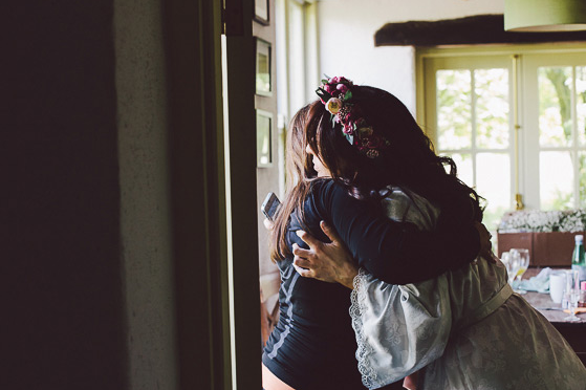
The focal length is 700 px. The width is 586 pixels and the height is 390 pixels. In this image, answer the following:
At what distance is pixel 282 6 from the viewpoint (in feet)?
15.3

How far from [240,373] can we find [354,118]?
628mm

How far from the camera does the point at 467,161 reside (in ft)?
17.7

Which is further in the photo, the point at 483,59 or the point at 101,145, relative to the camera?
the point at 483,59

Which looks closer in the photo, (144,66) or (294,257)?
(144,66)

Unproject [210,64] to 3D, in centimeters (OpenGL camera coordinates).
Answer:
(-12, 18, -98)

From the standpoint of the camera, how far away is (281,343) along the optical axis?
1557 millimetres

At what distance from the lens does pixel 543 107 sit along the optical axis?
5.27 m

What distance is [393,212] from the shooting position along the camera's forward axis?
138 centimetres

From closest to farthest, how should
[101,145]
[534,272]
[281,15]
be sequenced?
[101,145] < [534,272] < [281,15]

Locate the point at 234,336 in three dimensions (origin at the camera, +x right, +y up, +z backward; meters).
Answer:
(-0.09, -0.21, -1.04)

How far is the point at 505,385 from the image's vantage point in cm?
138

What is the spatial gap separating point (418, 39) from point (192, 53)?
4.48 m

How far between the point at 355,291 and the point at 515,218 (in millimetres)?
2556

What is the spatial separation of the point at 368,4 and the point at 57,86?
470 centimetres

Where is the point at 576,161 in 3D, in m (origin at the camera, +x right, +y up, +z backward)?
(2.14, 0.25, -5.24)

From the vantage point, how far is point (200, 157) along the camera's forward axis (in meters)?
0.98

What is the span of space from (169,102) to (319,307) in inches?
27.2

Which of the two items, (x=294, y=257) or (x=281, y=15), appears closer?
(x=294, y=257)

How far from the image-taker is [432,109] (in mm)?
5414

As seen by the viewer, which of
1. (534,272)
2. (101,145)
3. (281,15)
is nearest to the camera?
(101,145)

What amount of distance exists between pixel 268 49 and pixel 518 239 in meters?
1.77

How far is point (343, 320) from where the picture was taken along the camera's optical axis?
1.50 metres
